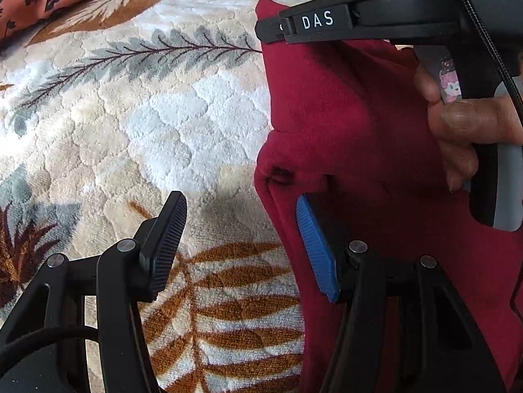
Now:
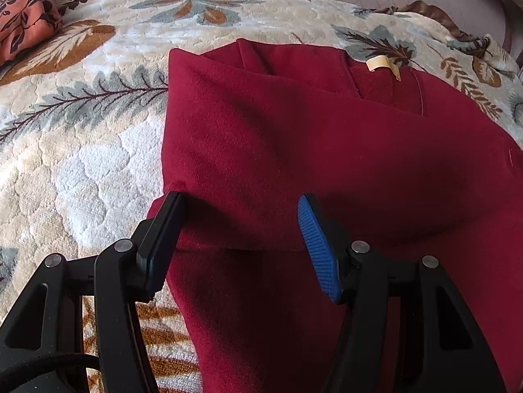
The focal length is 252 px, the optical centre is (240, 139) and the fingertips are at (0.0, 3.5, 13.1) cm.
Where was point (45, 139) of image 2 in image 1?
[105, 89]
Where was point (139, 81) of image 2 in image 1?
[202, 39]
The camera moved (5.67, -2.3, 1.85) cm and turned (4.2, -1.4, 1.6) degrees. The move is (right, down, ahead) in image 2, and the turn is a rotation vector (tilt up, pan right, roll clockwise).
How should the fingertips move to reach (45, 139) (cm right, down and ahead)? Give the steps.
Same point in image 1: (105, 89)
Lens distortion: too large to triangulate
Depth by eye: about 15.9 cm
Right of the camera: about -15.8 cm
Down from the camera: about 0.1 cm
From the fingertips = (right, down, depth) - fingertips = (-15.8, 0.1, 15.9) - (0.0, 3.5, 13.1) = (-15.8, -3.4, 2.8) cm
Would closing now pinch that exact spot? no
